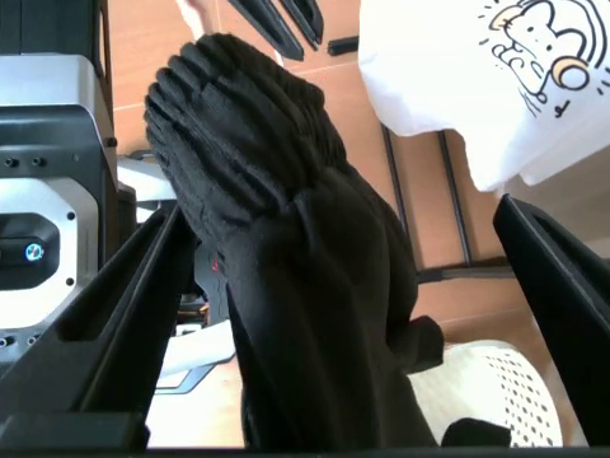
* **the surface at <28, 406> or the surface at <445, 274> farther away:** surface at <445, 274>
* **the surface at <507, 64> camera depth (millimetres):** 610
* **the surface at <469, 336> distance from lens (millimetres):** 1192
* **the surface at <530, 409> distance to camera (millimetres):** 969
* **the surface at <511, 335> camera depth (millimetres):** 1190
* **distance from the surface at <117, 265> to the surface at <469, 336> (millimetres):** 1243
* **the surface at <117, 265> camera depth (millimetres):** 115
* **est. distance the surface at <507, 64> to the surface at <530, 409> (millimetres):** 813
